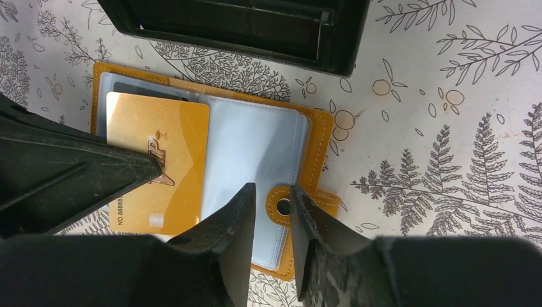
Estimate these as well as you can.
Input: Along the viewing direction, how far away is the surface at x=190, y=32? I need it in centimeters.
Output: I'd say 12.9 centimeters.
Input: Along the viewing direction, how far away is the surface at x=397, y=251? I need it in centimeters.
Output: I'd say 3.3 centimeters.
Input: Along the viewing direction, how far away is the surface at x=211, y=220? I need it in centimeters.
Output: I'd say 9.4 centimeters.
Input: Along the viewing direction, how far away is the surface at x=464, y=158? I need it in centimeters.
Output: I'd say 13.5 centimeters.
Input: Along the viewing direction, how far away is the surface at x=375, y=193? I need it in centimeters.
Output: I'd say 14.9 centimeters.
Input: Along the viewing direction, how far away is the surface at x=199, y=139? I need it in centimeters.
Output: I'd say 16.0 centimeters.
